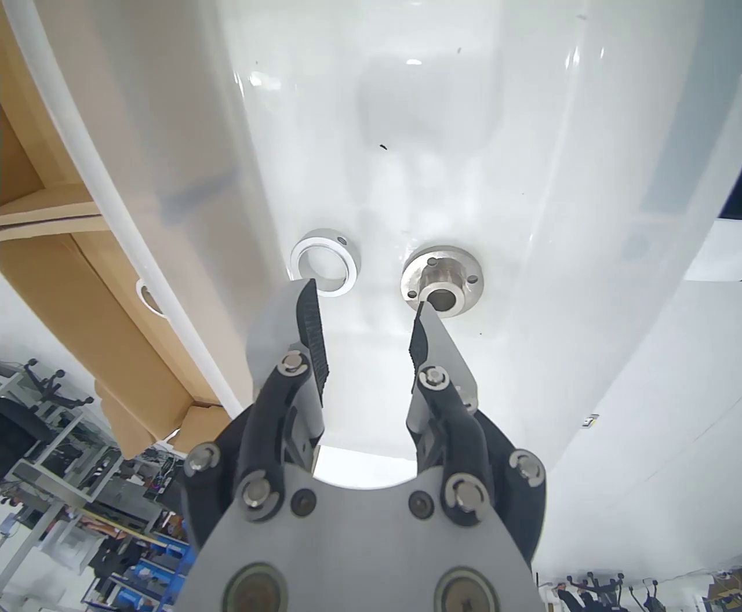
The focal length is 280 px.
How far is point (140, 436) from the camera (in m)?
0.390
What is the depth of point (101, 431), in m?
2.948
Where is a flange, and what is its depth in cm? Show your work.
Pixel: (444, 277)
Edge pixels: (404, 269), (482, 292)
Apparent size = sqrt((482 - 404)**2 + (292 - 269)**2) = 81 px
Real size ~ 5.4 cm
Distance = focal length * real size / apparent size = 280 * 5.4 / 81 = 18.7 cm
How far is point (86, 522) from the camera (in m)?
2.808
